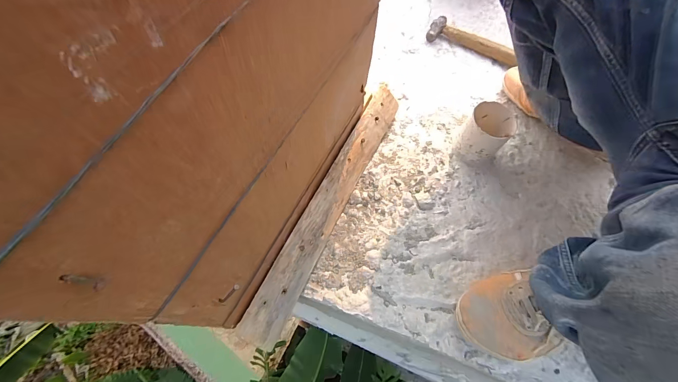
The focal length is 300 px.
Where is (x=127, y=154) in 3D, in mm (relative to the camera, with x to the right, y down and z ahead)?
(-93, -16, 131)

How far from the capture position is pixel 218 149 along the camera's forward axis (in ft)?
0.63

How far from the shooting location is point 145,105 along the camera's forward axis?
5.03 inches

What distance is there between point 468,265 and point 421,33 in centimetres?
53.8

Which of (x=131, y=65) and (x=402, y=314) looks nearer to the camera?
(x=131, y=65)

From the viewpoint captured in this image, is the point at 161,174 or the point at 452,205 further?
the point at 452,205

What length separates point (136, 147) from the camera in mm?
134

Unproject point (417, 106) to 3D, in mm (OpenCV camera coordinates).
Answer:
(156, -169, 596)

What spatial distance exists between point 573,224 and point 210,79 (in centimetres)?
60.2

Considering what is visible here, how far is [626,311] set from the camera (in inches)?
4.69

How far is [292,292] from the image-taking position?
0.43 metres

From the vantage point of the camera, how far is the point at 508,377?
1.343 feet

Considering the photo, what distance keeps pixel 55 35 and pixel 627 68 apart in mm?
455

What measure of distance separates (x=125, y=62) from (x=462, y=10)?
84.7 cm

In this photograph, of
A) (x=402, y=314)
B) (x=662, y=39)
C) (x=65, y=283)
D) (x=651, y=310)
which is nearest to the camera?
(x=651, y=310)

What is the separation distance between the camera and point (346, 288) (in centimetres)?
44.7

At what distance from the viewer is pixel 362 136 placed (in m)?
0.51

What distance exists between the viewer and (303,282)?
0.44 m

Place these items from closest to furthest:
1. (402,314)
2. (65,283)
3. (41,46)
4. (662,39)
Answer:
(41,46)
(65,283)
(662,39)
(402,314)

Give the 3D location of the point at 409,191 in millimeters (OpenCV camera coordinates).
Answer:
(122, 1, 518)

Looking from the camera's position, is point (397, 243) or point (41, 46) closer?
point (41, 46)

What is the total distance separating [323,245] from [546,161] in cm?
45.4

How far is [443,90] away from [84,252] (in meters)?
0.64
